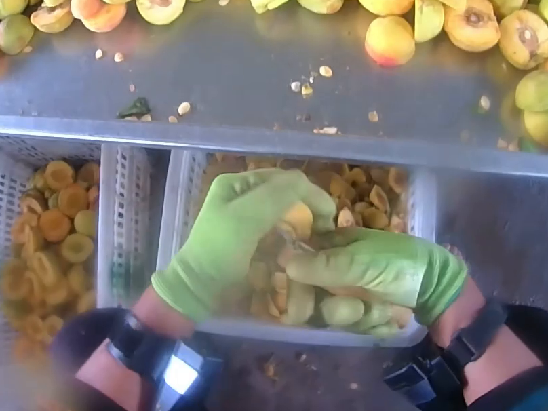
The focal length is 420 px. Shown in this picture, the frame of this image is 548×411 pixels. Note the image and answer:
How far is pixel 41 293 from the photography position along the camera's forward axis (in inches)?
26.80

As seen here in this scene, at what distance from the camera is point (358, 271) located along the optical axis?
284mm

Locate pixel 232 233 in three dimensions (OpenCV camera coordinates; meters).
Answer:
(-0.028, 0.019, 0.284)

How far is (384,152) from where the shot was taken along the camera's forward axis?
0.360 meters

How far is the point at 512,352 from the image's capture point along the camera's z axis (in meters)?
0.273

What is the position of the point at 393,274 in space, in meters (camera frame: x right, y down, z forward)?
(0.085, 0.050, 0.284)

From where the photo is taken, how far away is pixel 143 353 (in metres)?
0.279

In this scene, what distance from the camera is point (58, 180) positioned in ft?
2.524

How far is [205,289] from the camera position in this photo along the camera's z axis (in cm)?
29.3

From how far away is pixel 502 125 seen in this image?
41.3cm

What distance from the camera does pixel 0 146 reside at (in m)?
0.679
